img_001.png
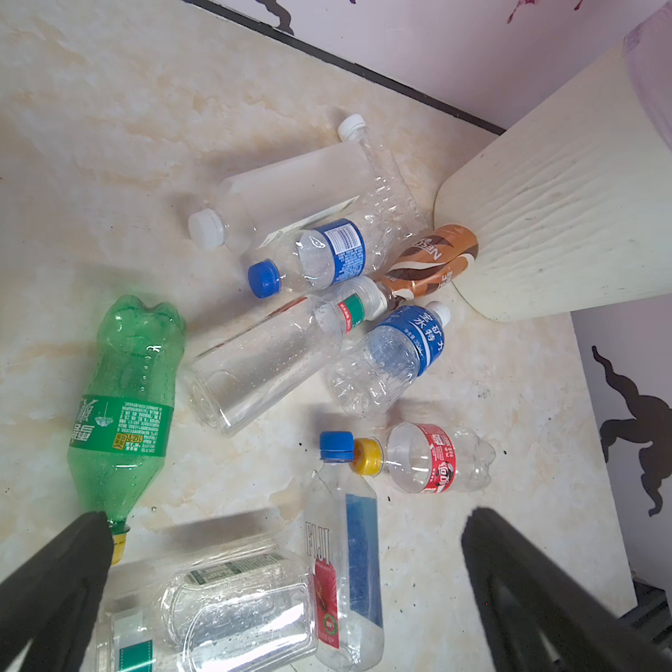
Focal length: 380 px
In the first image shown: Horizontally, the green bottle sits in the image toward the left.
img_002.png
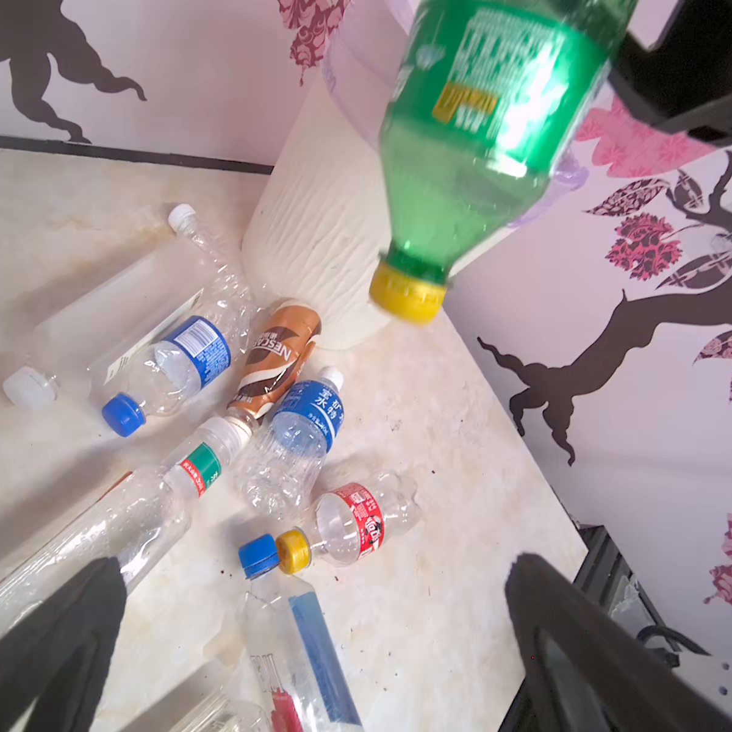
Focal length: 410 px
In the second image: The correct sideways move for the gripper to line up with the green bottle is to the right.
